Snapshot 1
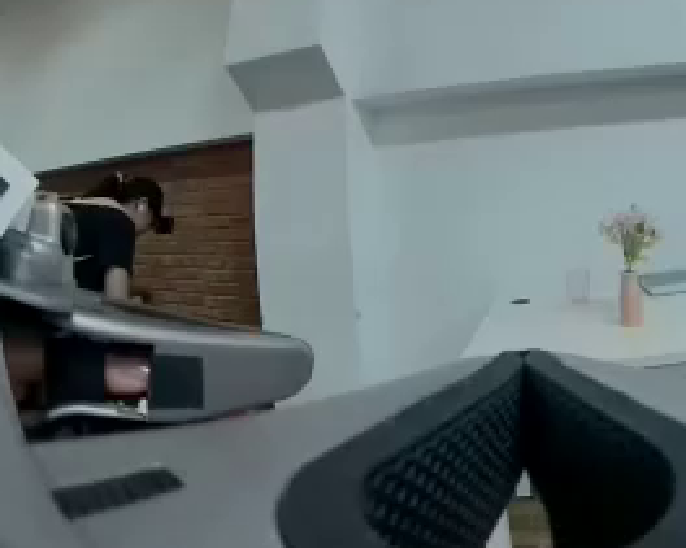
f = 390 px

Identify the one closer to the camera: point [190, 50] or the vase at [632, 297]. The vase at [632, 297].
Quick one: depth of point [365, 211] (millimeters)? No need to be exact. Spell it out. One thousand four hundred four millimetres.
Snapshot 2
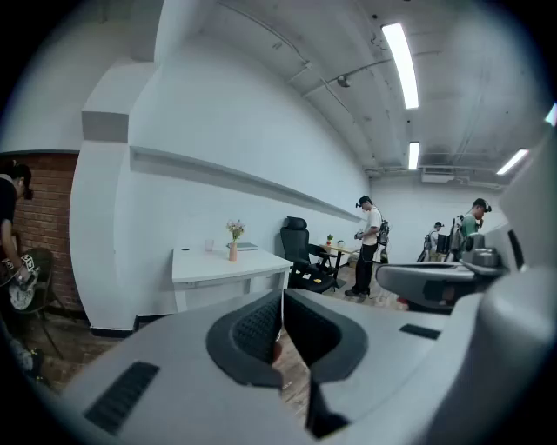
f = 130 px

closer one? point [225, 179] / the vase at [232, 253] The vase at [232, 253].
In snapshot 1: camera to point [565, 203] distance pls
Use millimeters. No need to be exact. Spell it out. One thousand one hundred forty-one millimetres.
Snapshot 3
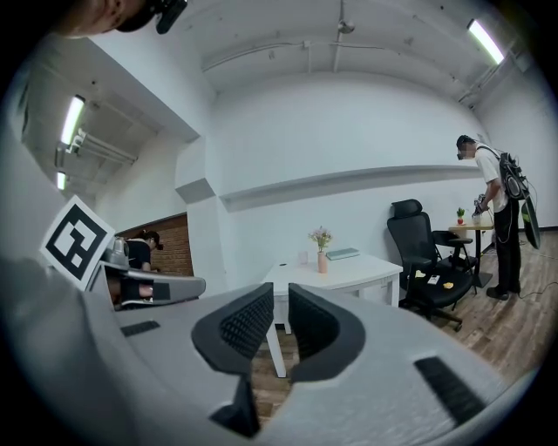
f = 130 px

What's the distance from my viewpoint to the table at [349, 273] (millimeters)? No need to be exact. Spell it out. Six hundred sixty-seven millimetres.
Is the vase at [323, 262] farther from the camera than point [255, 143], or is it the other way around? Point [255, 143].
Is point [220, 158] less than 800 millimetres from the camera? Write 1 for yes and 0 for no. 0
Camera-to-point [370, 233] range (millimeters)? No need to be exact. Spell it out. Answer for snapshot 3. One thousand one hundred nineteen millimetres.
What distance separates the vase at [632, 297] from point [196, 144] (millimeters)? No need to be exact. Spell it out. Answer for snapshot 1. One thousand eight hundred five millimetres.
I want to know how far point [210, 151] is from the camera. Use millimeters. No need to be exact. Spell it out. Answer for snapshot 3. One thousand one hundred sixty-four millimetres.
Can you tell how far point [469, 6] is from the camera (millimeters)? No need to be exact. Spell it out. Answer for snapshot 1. One thousand sixty millimetres.
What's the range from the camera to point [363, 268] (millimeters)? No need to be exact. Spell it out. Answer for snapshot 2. One thousand eight hundred eighty-one millimetres.
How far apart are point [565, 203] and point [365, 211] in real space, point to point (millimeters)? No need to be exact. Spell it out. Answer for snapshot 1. Six hundred ninety-six millimetres.
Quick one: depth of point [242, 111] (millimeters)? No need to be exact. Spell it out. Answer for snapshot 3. One thousand two hundred eighty millimetres.
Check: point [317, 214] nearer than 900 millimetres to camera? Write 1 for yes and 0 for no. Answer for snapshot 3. 0
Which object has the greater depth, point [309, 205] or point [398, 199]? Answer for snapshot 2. Point [398, 199].
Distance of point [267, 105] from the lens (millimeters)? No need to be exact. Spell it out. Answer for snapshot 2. One thousand two hundred twenty-two millimetres.
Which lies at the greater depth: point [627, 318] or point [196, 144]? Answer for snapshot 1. Point [196, 144].
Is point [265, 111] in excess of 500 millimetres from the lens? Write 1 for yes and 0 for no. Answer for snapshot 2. 1
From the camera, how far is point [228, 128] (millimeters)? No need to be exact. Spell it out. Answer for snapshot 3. One thousand two hundred eighty-one millimetres.
